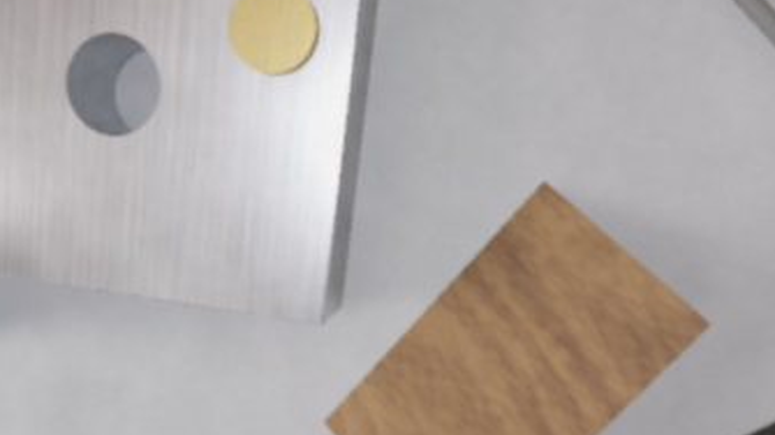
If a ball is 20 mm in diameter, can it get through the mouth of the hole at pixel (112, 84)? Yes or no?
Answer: yes
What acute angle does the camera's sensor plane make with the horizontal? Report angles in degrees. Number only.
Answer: 9
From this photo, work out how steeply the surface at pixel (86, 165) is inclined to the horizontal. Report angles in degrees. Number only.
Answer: 0
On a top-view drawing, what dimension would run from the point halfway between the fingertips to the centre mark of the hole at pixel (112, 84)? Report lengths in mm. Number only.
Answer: 177
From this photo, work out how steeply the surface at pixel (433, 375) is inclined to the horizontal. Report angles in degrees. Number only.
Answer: 23
